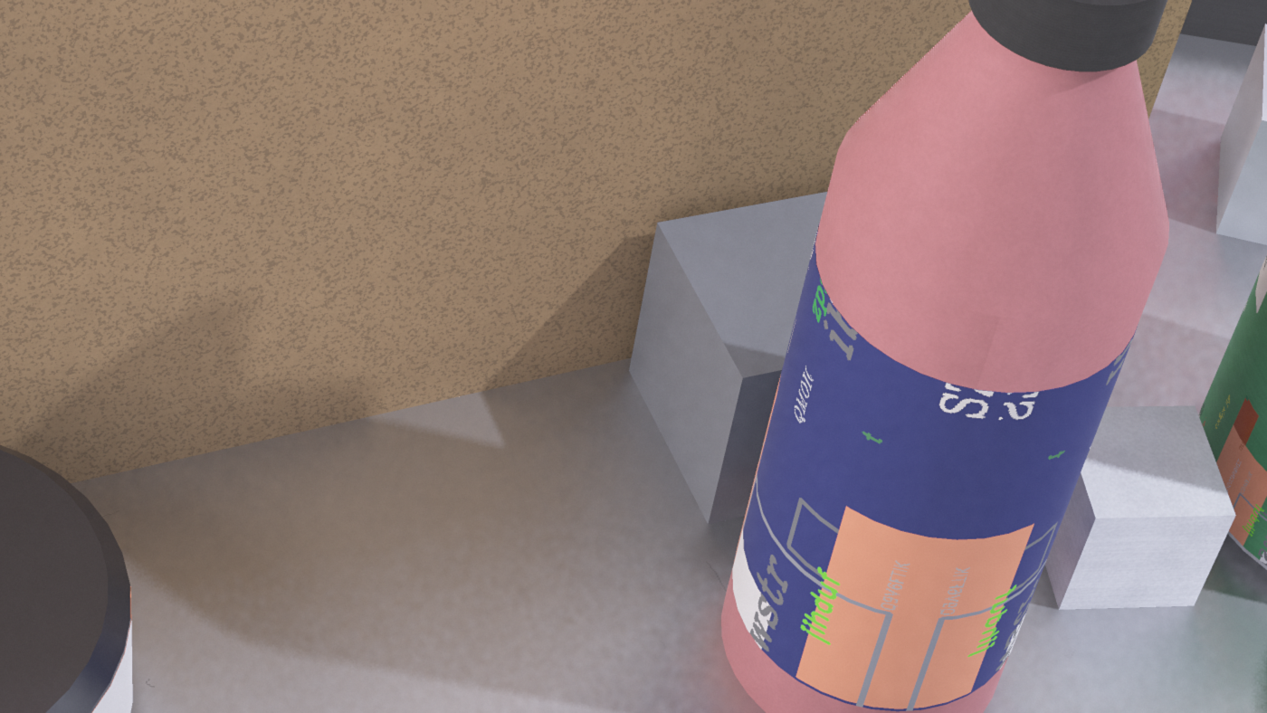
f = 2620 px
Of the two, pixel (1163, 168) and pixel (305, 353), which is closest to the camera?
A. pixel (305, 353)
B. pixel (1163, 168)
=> A
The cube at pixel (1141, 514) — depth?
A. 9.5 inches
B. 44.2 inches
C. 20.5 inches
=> C
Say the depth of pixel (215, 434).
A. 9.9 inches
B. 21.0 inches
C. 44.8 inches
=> B
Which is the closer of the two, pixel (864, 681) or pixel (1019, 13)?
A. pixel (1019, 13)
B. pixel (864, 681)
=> A
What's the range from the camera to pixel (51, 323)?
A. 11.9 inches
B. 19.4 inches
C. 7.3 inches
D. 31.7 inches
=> B
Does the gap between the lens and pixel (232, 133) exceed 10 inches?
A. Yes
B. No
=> A
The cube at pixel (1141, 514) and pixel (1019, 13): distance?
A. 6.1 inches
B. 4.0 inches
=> A
